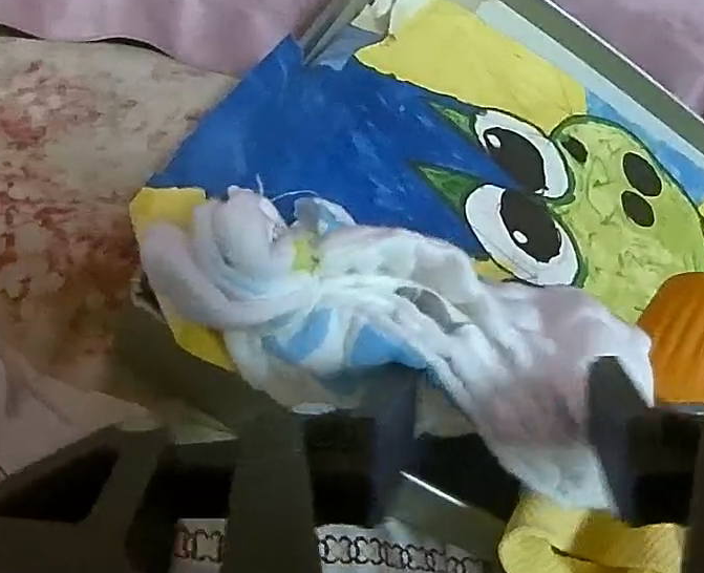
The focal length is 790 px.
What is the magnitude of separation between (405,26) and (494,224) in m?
0.103

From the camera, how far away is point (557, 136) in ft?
1.172

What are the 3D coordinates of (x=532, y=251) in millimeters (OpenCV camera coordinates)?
(73, -14, 314)

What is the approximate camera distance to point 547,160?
347 millimetres

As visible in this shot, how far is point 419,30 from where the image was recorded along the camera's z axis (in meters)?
0.345

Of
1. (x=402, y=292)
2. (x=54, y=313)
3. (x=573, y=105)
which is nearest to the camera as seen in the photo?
(x=402, y=292)

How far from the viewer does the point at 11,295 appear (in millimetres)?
204

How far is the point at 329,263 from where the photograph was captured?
16.1cm

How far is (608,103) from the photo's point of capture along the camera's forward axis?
1.249ft

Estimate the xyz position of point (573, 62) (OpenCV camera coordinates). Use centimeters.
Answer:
(11.0, -11.2, 37.4)

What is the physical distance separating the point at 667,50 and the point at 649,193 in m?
0.085

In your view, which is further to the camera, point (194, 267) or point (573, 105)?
point (573, 105)

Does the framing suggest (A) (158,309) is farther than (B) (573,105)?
No

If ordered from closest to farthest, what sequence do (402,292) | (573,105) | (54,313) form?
(402,292) < (54,313) < (573,105)

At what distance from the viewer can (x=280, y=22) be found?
0.321 meters

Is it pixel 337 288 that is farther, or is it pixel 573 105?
pixel 573 105

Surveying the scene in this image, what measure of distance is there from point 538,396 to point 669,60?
1.034ft

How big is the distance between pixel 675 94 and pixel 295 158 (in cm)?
24.9

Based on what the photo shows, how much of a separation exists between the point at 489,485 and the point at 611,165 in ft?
0.714

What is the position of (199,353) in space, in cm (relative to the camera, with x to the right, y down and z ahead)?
(-3.6, 1.6, 18.5)

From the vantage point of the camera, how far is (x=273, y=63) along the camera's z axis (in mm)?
244

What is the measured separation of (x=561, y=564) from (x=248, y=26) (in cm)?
23.2

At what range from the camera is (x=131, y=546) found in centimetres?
7.5
